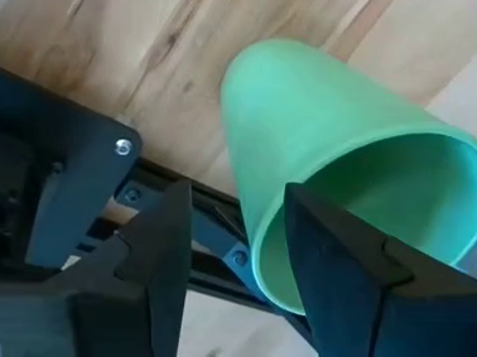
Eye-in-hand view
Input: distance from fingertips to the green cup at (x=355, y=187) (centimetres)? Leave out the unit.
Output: 7.9
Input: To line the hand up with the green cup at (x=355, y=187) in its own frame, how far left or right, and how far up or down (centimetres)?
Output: right by 5.1 / down by 2.3
